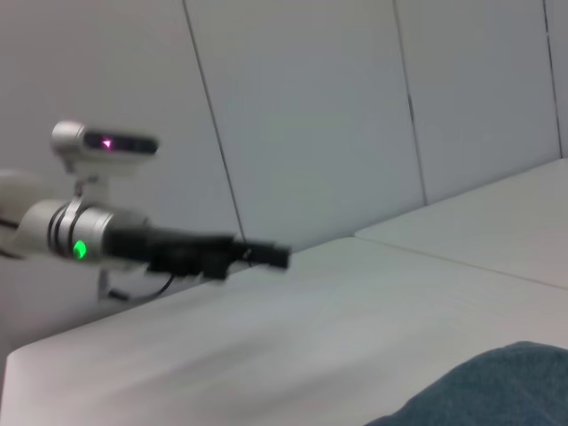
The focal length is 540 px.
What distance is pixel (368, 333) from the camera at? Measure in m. 0.573 meters
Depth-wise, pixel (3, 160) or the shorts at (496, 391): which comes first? The shorts at (496, 391)
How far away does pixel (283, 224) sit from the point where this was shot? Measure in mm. 907 millimeters
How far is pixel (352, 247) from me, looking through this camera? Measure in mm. 897 millimeters
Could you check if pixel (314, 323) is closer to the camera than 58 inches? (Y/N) Y
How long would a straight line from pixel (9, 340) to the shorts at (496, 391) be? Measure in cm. 67.0 centimeters
